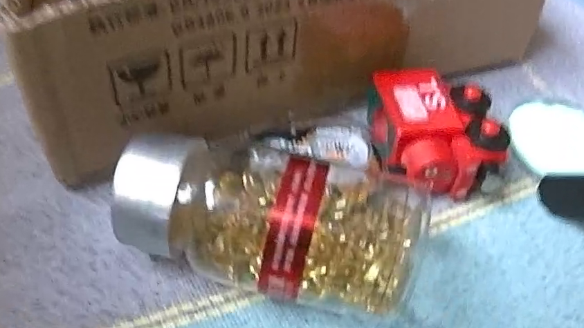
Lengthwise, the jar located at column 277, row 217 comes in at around 9.0cm.
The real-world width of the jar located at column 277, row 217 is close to 4.2cm.
